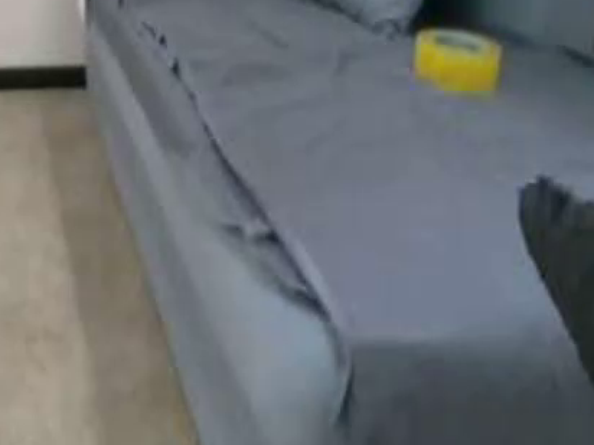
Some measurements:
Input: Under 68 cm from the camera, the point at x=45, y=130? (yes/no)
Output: no
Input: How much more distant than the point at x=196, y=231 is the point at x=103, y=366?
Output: 29.1 cm
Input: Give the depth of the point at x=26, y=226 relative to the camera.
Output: 127.2 cm
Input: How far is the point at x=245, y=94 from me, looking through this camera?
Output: 90.3 cm
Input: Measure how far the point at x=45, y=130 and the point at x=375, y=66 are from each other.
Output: 90.3 cm
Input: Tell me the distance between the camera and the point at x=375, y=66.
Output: 108.9 cm
